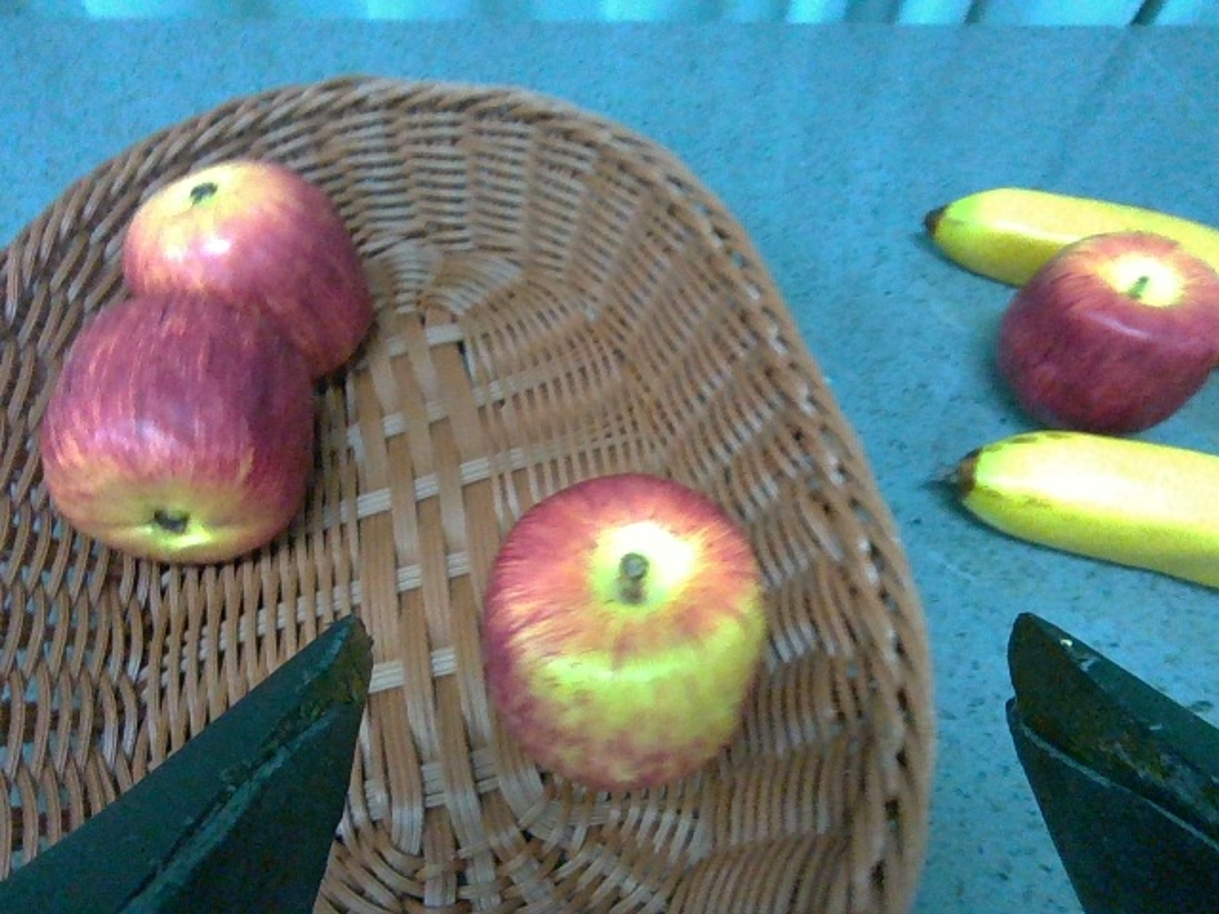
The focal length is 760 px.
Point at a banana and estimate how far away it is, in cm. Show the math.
Position in the image: (1132, 503)
Endpoints: (1078, 552), (1106, 437)
Apparent size = sqrt((1106 - 1078)**2 + (552 - 437)**2) = 118 px
Actual size ~ 3.8 cm
Distance = focal length * actual size / apparent size = 760 * 3.8 / 118 = 24.5 cm
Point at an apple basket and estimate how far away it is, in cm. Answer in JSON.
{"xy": [581, 318], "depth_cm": 29.5}
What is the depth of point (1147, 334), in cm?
24.0
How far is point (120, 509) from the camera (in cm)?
19.5
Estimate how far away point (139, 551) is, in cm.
21.2
